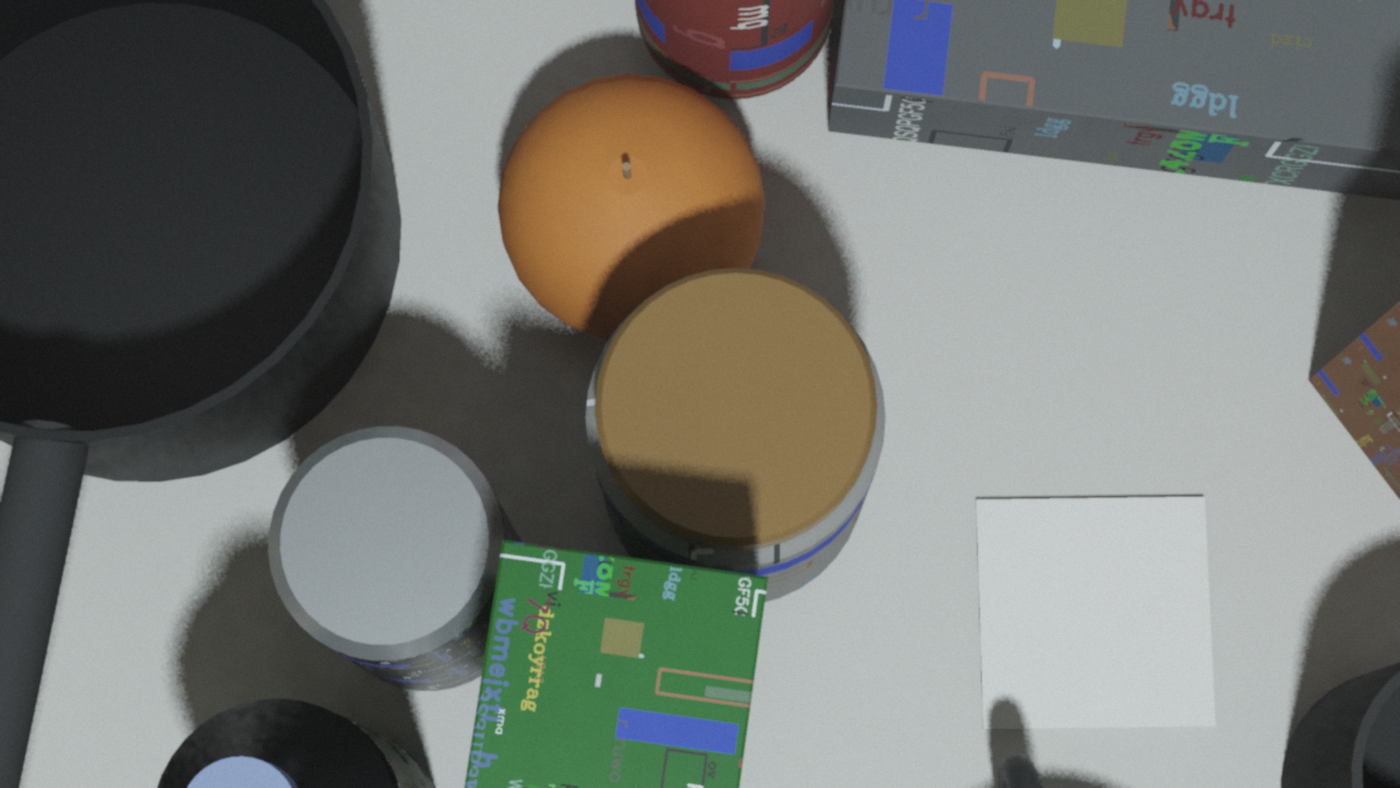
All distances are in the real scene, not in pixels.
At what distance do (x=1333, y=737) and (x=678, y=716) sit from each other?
23.5 cm

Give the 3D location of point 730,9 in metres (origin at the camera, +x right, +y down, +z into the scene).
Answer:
(0.009, -0.115, 0.795)

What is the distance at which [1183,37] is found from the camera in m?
0.838

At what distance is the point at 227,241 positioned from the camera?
0.878 m

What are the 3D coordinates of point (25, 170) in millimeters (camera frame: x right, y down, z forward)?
(-223, -74, 883)

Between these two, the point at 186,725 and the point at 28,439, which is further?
the point at 186,725

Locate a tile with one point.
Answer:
(1094,613)

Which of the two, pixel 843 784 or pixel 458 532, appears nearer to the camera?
pixel 458 532

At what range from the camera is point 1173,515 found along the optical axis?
86.1 centimetres

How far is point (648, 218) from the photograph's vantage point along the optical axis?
80.5 centimetres

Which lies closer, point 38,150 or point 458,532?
point 458,532

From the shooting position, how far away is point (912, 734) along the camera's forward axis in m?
0.851

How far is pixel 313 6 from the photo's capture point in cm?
80.4

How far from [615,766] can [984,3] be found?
307 millimetres

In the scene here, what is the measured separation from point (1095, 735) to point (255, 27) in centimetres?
36.1

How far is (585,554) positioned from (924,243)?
10.24 inches

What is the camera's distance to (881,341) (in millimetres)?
875

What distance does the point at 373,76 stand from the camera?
89.3 centimetres
